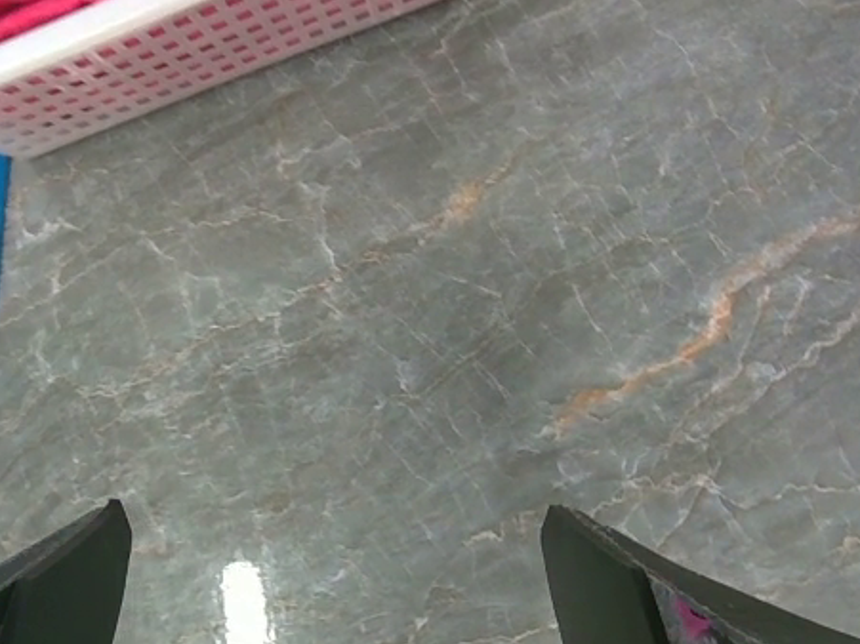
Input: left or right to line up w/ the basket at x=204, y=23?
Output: left
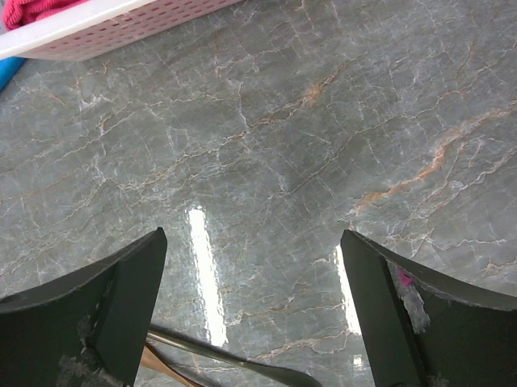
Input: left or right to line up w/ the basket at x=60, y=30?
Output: left
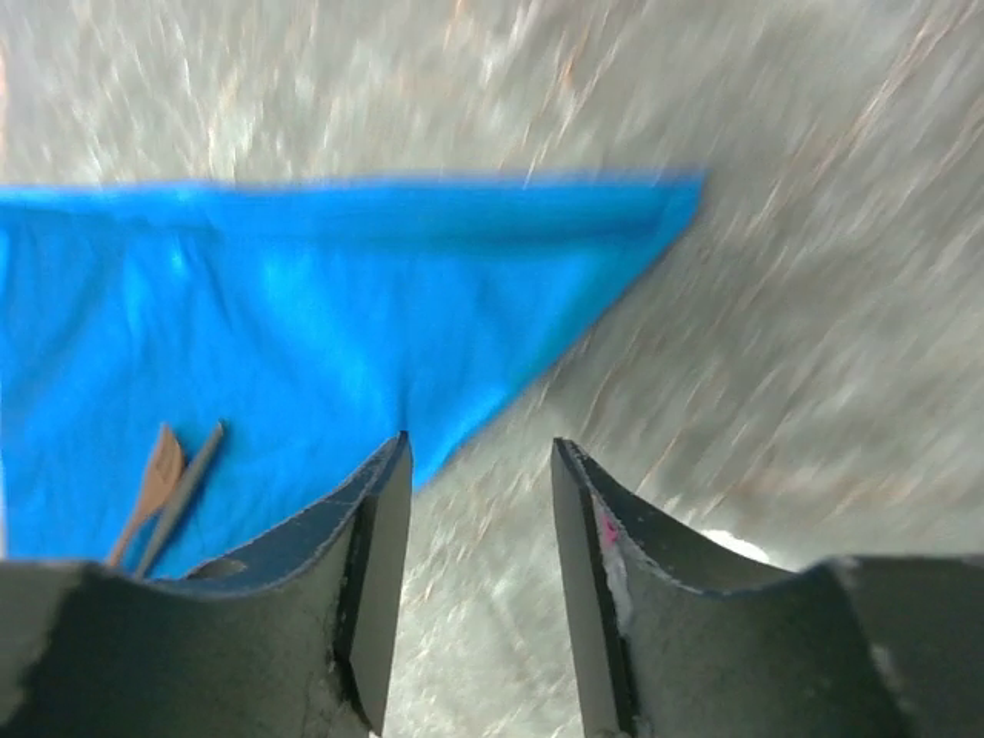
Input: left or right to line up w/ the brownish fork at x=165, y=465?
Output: left
